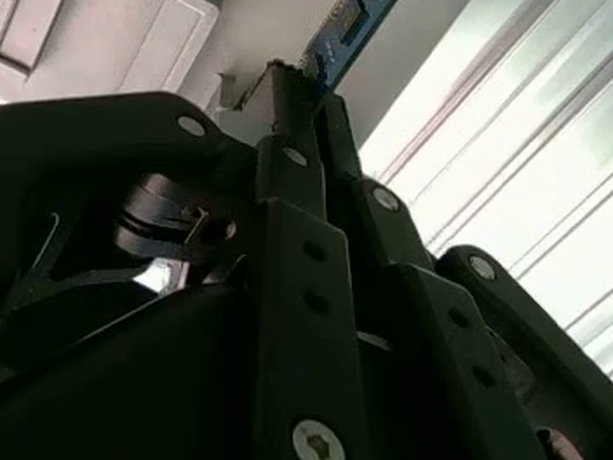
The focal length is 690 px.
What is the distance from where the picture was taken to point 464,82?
0.256 m

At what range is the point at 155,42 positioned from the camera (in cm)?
22.4

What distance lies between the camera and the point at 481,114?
264 millimetres

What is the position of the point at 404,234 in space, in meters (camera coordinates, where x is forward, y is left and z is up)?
(0.125, -0.017, -0.001)

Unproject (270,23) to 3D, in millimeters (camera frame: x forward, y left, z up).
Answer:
(232, 12, 71)

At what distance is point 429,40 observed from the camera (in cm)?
23.9

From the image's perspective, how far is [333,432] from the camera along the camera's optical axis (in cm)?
7.3

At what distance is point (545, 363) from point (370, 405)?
0.040m

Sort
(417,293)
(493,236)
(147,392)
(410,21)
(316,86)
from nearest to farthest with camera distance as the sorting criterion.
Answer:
(147,392) < (417,293) < (316,86) < (410,21) < (493,236)

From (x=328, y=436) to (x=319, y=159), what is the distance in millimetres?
67

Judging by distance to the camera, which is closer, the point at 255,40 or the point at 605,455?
the point at 605,455

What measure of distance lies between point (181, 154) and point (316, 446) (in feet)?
0.175

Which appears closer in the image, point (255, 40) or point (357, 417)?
point (357, 417)

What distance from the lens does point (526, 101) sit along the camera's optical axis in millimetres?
262

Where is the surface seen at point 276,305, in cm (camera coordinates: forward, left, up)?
(8.3, 0.4, -0.9)

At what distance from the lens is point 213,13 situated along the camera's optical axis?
0.712ft

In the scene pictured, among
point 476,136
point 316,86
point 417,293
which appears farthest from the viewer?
point 476,136

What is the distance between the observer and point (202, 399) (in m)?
0.075

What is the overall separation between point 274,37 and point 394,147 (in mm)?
67

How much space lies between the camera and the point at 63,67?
0.777ft

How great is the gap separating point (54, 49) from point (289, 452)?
20.5 cm

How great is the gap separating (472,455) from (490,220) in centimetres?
22.3

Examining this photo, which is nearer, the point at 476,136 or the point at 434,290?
the point at 434,290
